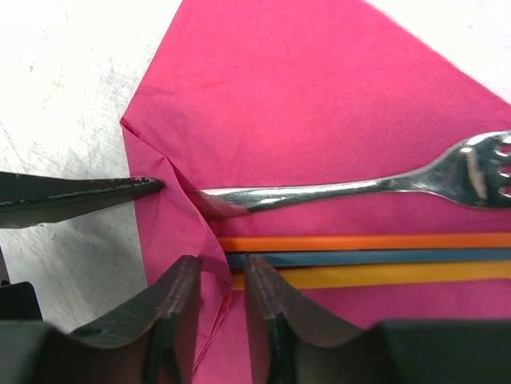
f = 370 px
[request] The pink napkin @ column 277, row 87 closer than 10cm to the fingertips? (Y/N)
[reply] Y
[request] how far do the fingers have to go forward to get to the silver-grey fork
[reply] 0.9cm
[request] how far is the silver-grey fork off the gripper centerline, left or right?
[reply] 8.8cm to the right
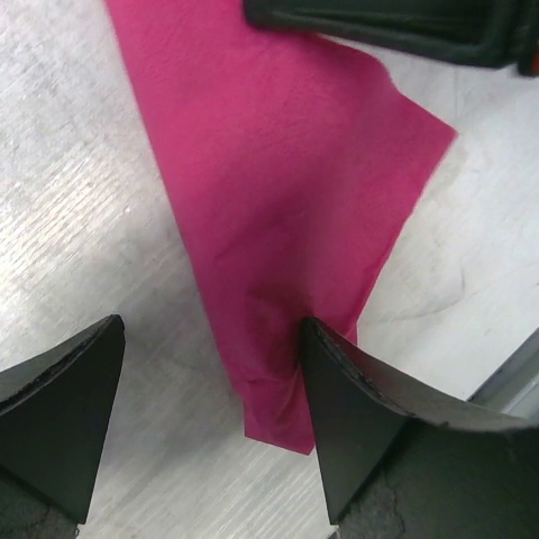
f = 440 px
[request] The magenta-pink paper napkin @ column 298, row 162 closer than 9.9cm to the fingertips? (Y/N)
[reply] Y
